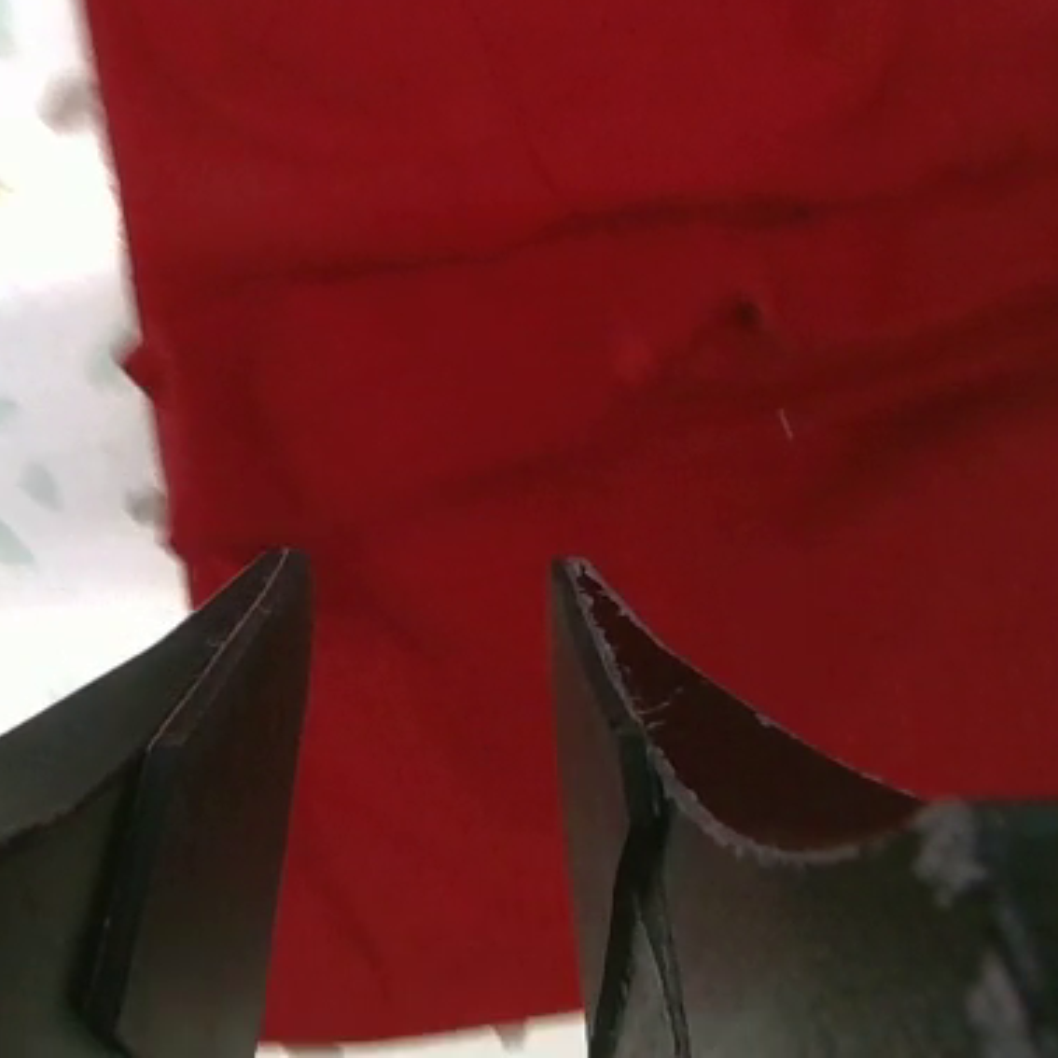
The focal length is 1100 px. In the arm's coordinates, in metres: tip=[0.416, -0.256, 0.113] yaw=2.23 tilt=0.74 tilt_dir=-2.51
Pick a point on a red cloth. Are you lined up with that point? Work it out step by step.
Red cloth: pixel (695, 149)
Where the gripper would land, going straight down: (431, 472)
Offset right in the image ≈ 0.053 m
Offset up in the image ≈ 0.067 m
Image right, in the arm's axes = (cos(yaw), sin(yaw)) = (cos(2.23), sin(2.23)) = (-0.612, 0.790)
Image up, in the arm's axes = (-sin(yaw), cos(yaw)) = (-0.790, -0.612)
Move = offset right × image right + offset up × image up = 0.053 × (-0.612, 0.790) + 0.067 × (-0.790, -0.612) = (-0.085, 0.001) m
Target = tip + move = (0.416, -0.256) + (-0.085, 0.001) = (0.331, -0.255) m
Length of the move = √((-0.085)² + 0.001²) = 0.085 m
Lined up (within 0.02 m)? 0.085 ≥ 0.02, so no
